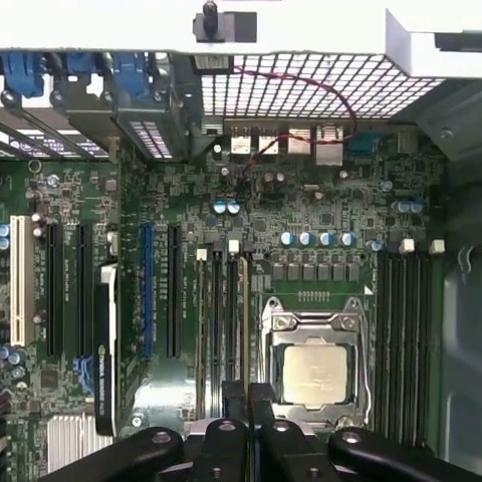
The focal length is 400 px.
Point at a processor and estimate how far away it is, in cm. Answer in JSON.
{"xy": [314, 373], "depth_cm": 26.8}
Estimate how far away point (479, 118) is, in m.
0.18
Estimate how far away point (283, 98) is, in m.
0.20
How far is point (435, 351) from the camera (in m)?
0.28
